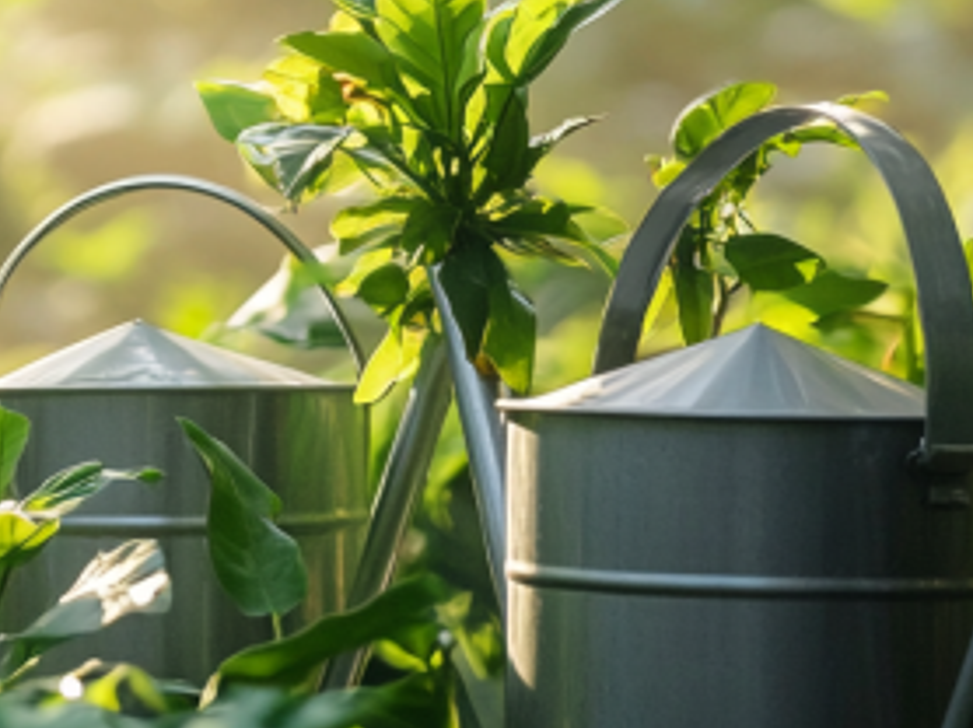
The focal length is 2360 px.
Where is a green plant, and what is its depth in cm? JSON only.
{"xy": [428, 120], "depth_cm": 109.9}
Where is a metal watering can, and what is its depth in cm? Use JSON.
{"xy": [145, 435], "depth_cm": 112.7}
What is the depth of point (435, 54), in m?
1.095
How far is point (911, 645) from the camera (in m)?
0.917
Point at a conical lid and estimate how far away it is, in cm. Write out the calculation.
Location: (743, 386)
Opposite edges: (509, 404), (922, 390)
Size in the image = √((922 - 509)² + (404 - 390)²) = 413 px
Real size ≈ 16.4 cm
Depth = focal length · real size / size in the image = 2360 · 16.4 / 413 = 93.7 cm
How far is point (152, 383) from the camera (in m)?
1.129
